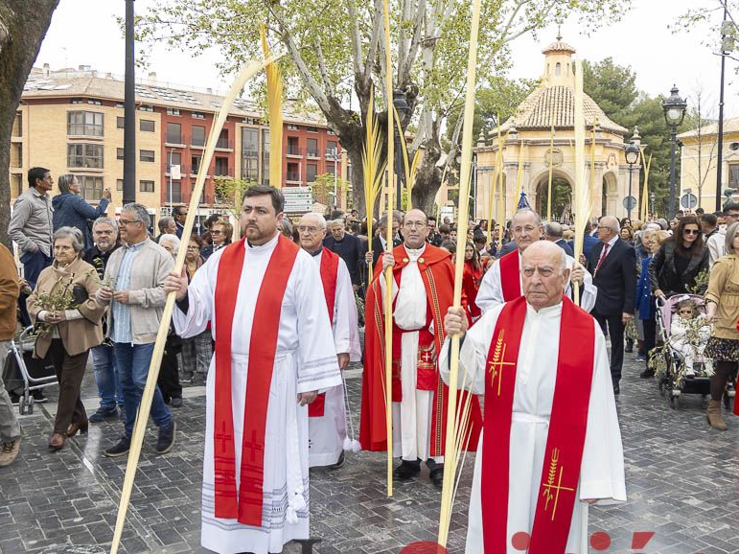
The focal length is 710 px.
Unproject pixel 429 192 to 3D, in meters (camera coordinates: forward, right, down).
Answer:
(18.48, 1.59, -2.23)

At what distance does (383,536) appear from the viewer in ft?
14.1

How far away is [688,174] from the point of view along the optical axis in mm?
54058

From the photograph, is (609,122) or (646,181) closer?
(646,181)

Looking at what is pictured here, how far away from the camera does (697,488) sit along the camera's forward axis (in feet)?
16.4

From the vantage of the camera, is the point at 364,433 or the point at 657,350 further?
the point at 657,350

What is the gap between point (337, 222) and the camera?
33.5 ft

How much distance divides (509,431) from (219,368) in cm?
175

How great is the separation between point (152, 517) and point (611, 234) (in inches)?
215

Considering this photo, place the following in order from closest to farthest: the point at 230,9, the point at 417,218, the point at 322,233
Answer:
1. the point at 417,218
2. the point at 322,233
3. the point at 230,9

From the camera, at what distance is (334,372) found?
4108mm

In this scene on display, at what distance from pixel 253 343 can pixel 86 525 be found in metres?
1.61

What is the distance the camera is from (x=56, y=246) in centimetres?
592

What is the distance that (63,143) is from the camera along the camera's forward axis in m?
50.4

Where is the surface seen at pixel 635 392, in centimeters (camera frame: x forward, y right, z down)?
(789, 297, 128)

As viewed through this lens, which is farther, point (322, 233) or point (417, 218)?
point (322, 233)

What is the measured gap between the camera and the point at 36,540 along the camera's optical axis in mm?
4244

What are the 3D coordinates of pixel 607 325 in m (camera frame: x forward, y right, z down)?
(7.87, 2.65, 0.54)

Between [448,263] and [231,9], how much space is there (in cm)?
1213

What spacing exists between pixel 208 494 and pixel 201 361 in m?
4.34

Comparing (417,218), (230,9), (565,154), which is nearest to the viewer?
(417,218)

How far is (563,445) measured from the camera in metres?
2.98

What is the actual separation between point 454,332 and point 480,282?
249 cm
